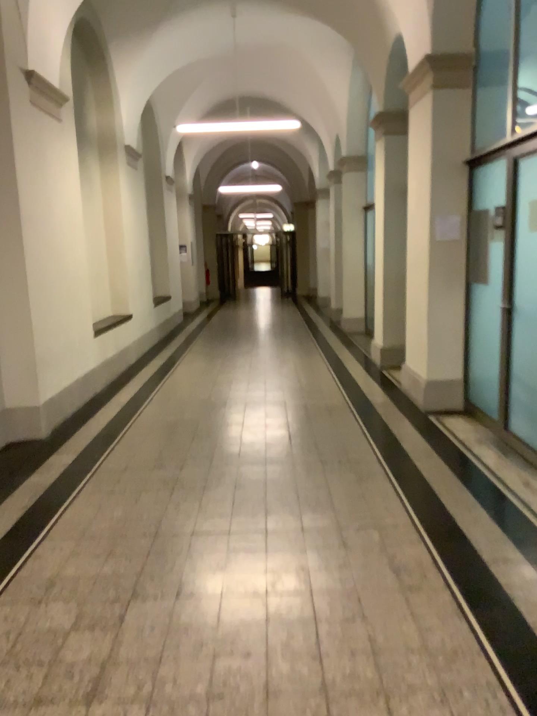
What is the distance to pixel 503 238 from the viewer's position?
434 centimetres

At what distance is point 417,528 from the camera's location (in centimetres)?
312

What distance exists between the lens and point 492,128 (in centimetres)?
441

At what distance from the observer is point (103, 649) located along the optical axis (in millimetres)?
2268

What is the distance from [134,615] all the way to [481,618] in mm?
1416

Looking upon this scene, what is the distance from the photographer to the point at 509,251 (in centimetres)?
430

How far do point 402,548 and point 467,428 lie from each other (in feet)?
7.02

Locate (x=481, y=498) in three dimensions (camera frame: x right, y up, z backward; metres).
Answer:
(1.25, -0.86, -3.46)

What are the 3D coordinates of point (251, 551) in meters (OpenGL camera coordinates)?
(-0.08, -1.00, -2.95)

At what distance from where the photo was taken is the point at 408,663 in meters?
2.13

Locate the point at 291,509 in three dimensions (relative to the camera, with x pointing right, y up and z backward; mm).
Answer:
(135, -915, -3406)

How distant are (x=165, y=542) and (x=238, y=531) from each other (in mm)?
385

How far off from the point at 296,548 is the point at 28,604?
4.11 ft

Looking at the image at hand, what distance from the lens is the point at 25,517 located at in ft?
11.3

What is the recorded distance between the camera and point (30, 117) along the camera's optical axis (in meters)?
4.85

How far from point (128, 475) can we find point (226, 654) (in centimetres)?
195

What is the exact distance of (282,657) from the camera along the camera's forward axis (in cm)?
218
